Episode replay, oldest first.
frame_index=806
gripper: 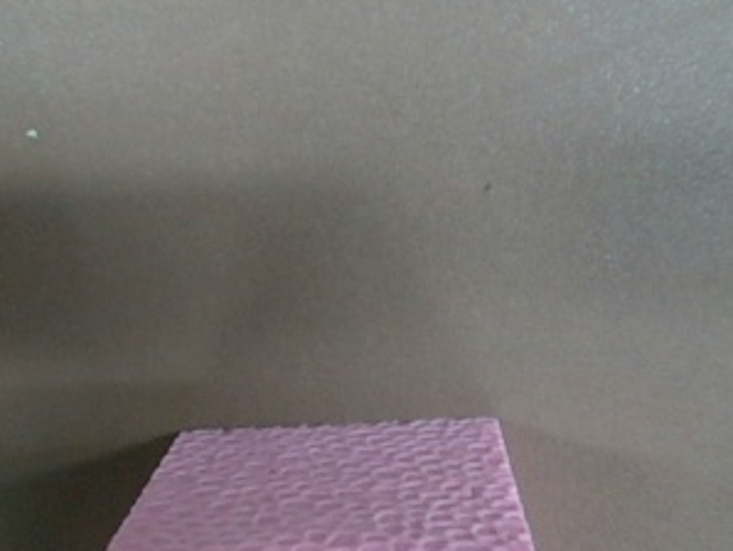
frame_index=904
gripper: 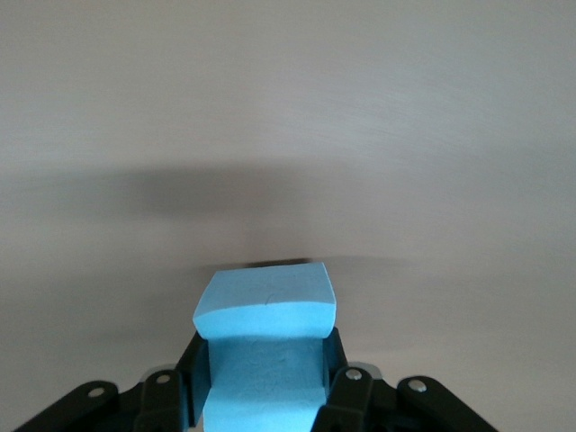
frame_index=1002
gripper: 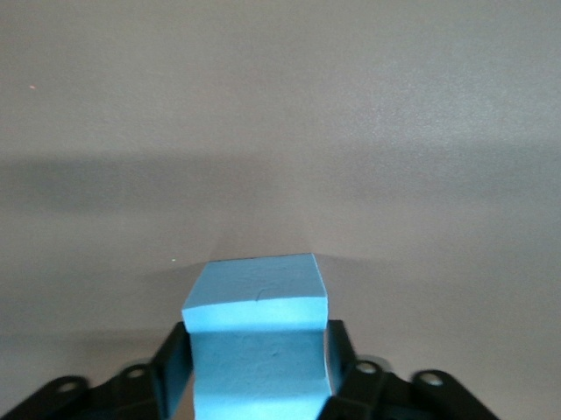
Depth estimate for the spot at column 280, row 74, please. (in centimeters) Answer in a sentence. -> It's roughly 17.5 cm from the lens.
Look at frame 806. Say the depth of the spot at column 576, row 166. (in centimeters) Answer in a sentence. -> It's about 17.0 cm away.
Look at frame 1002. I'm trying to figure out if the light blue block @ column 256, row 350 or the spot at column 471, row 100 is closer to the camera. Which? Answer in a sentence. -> That's the light blue block @ column 256, row 350.
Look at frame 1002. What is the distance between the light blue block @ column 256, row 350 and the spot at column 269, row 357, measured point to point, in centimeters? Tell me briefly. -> Roughly 0.6 cm in a straight line.
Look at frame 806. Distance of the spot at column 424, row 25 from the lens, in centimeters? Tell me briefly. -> 16.8 cm, roughly.
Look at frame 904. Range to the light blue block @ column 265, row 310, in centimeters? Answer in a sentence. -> The depth is 13.3 cm.
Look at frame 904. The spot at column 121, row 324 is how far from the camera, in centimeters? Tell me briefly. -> About 22.3 cm from the camera.
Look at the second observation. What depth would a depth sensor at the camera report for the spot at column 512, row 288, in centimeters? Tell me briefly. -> Roughly 21.9 cm from the viewpoint.
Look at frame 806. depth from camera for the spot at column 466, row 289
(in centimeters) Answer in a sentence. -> The camera is 17.4 cm from the spot at column 466, row 289.
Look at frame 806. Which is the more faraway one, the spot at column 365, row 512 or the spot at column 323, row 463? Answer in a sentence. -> That's the spot at column 323, row 463.
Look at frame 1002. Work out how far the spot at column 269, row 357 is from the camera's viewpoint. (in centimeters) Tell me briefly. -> Approximately 14.2 cm.
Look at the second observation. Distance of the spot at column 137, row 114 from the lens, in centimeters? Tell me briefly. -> Roughly 19.9 cm.
